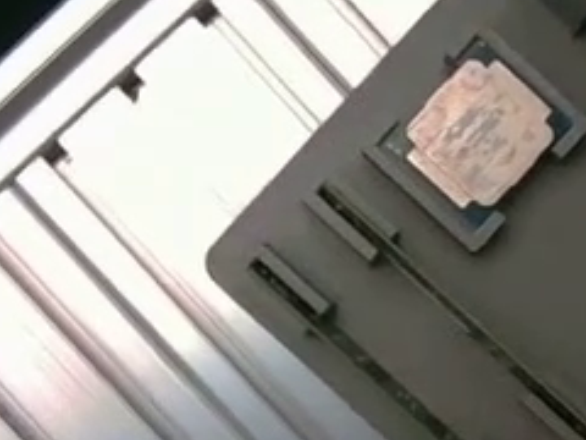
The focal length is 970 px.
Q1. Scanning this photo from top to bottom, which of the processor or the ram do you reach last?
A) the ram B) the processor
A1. A)

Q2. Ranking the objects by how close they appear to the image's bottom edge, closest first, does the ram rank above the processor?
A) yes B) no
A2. A)

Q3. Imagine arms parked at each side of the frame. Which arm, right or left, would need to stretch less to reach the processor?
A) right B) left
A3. A)

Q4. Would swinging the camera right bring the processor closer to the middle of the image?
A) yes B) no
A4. A)

